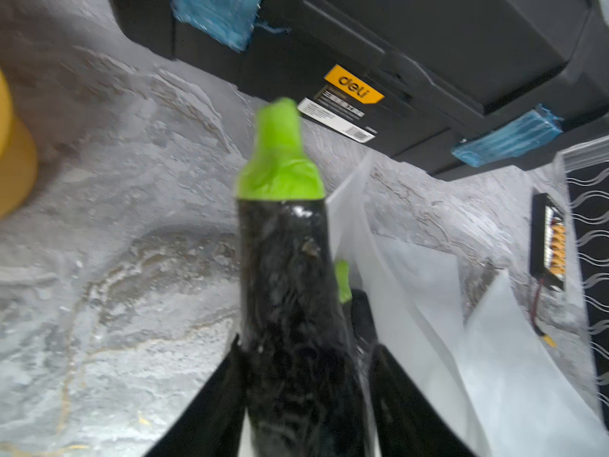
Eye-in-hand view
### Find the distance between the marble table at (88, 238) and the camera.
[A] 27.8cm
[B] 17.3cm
B

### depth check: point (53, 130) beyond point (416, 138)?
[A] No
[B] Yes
A

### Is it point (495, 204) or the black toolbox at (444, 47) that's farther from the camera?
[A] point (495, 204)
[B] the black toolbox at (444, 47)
A

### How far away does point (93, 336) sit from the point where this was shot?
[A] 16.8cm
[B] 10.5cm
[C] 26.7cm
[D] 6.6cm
A

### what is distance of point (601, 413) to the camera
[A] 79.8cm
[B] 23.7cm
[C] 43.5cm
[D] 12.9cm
C

